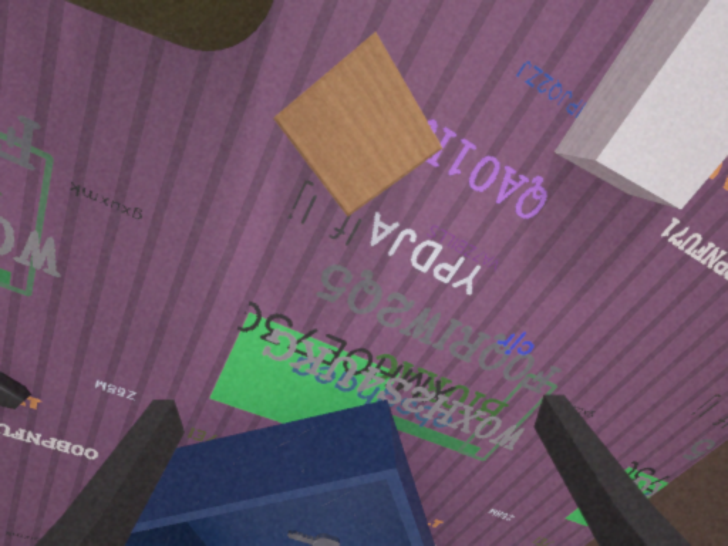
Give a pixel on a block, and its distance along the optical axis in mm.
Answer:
(660, 105), 131 mm

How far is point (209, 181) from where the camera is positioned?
16.7cm

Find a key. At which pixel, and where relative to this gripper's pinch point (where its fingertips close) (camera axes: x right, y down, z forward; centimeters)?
[314,541], offset (-4.0, 18.6, 19.3)

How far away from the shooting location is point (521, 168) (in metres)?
0.170

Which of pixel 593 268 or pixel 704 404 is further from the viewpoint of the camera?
pixel 704 404

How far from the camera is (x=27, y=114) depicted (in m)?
0.152

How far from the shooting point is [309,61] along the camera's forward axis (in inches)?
5.81

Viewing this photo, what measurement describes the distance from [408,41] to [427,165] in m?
0.052

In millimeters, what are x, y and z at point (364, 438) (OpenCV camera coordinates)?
(0, 101, 209)

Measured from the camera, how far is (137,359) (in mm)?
210

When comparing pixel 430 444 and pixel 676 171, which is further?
pixel 430 444

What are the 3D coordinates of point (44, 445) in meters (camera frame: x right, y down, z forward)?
(-0.222, 0.120, 0.239)

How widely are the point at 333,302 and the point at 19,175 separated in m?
0.163

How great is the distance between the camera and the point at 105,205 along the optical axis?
170 millimetres

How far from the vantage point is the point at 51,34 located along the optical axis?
14.0 cm

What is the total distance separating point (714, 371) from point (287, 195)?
0.986 ft

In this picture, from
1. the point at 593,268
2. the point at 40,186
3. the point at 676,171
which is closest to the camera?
the point at 676,171

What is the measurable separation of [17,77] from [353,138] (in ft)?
0.494

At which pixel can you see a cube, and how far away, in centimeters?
(360, 127), 12.0 centimeters

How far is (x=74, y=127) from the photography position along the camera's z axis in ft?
0.509
